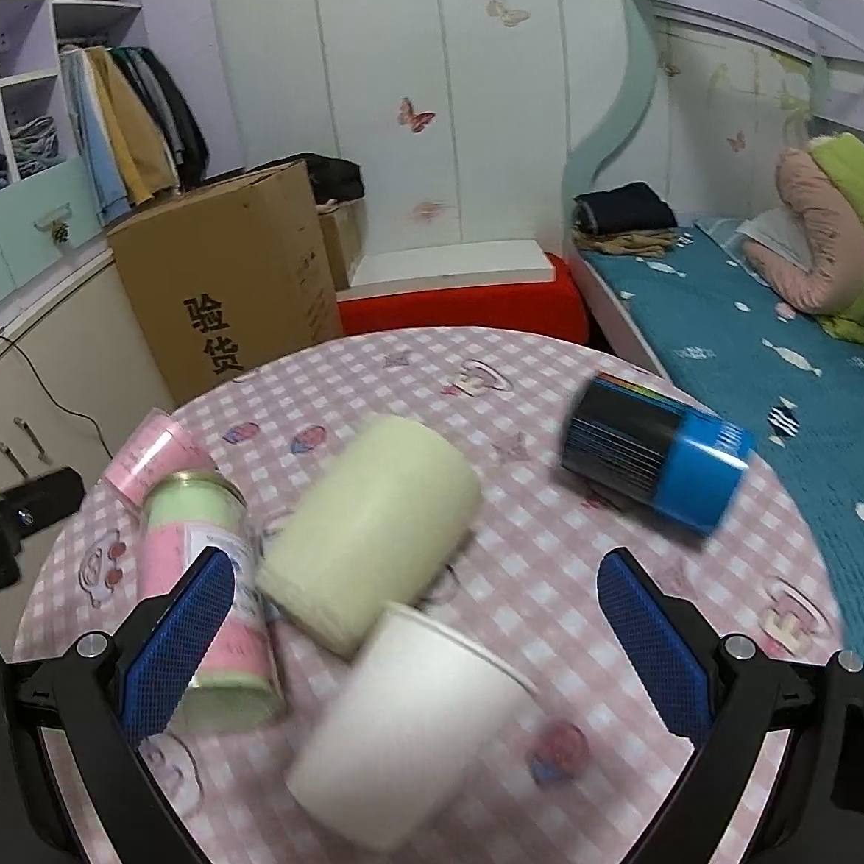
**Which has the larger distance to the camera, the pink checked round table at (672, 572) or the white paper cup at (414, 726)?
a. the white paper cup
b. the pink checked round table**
b.

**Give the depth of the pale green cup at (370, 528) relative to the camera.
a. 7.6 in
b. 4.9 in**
a.

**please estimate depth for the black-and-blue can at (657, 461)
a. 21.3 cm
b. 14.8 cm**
a.

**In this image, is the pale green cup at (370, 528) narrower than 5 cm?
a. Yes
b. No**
b.

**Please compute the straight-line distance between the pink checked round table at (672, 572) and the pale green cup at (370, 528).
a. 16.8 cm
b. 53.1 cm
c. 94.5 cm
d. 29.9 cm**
a.

